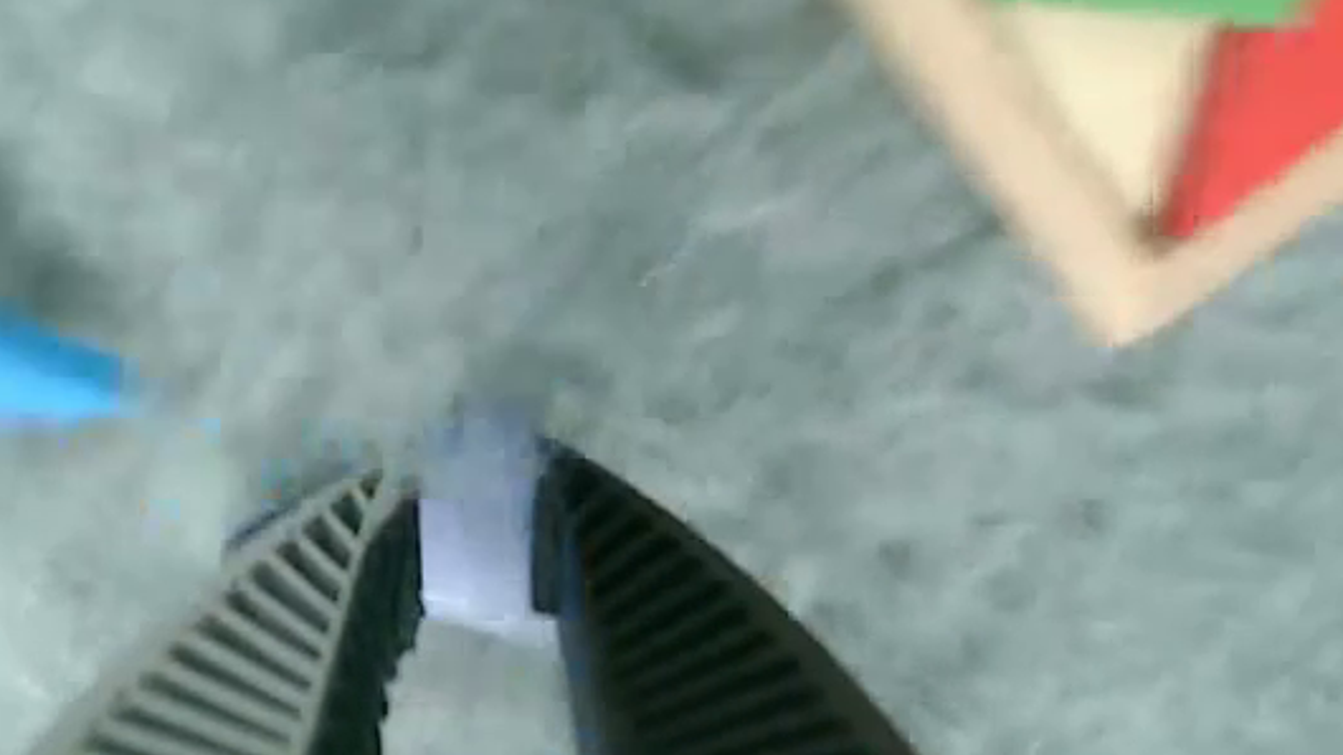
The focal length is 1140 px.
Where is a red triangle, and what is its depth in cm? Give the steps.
Position in the image: (1280, 95)
Edges: (1227, 32), (1334, 133)
Apparent size = sqrt((1334 - 1227)^2 + (133 - 32)^2) = 147 px
True size: about 2.1 cm
Depth = focal length * true size / apparent size = 1140 * 2.1 / 147 = 16.3 cm
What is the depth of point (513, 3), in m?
0.15
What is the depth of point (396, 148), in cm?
16.0
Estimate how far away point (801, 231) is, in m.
0.17
